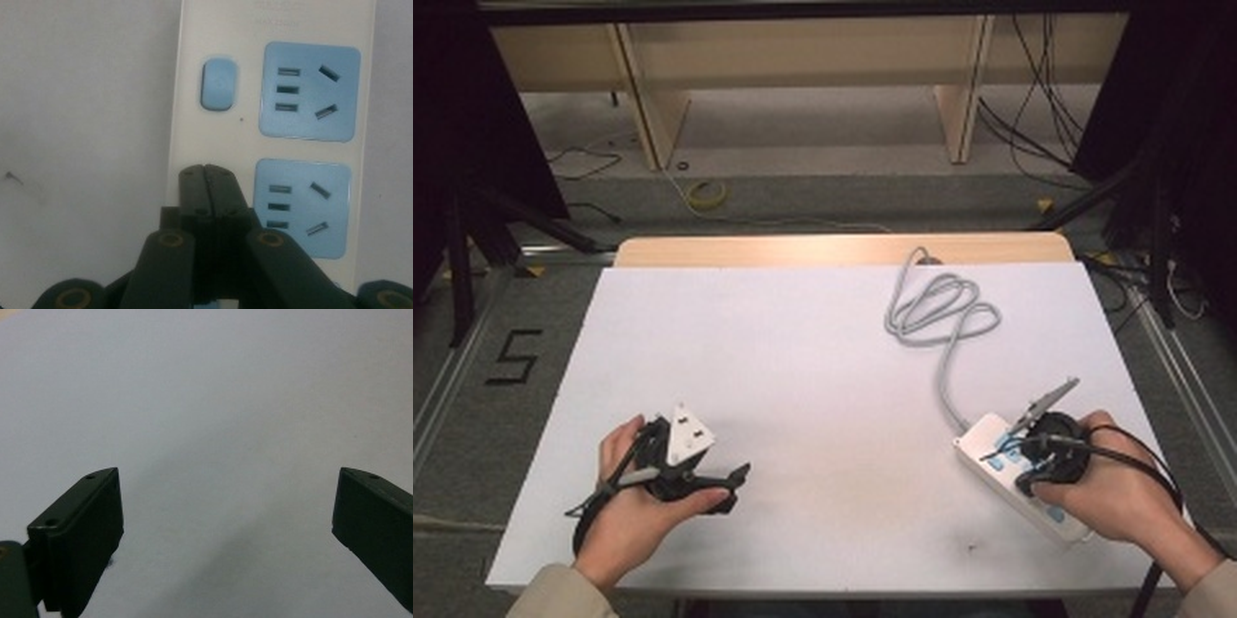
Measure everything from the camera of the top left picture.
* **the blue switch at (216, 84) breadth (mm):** 12
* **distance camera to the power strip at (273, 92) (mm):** 109
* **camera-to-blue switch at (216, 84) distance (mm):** 108
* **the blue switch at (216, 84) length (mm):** 18
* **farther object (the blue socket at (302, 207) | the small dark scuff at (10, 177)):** small dark scuff
